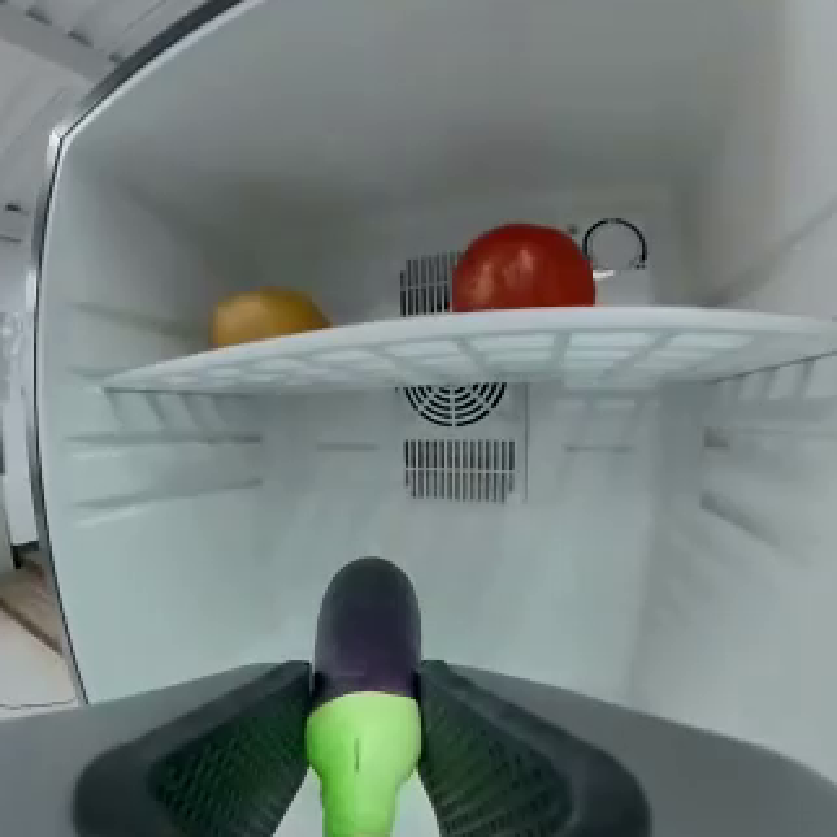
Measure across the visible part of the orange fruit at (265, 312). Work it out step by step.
Actual size ≈ 6.8 cm
Edges: (212, 324), (314, 303)
Apparent size = √((314 - 212)² + (324 - 303)²) = 104 px
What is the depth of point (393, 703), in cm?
10.0
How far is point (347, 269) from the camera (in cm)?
31.6
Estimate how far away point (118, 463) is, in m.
0.227
